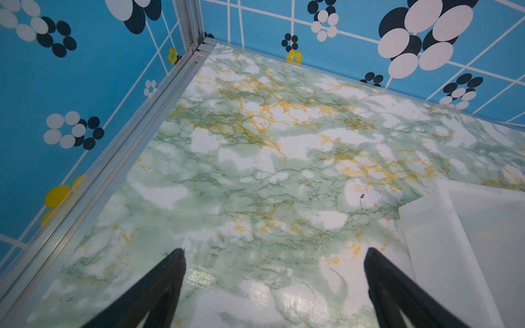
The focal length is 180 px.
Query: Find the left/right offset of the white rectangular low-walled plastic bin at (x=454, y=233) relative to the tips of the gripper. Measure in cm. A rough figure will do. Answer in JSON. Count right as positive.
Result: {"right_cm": 18}
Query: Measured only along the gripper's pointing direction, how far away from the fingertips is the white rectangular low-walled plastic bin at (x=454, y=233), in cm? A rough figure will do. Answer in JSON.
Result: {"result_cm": 7}
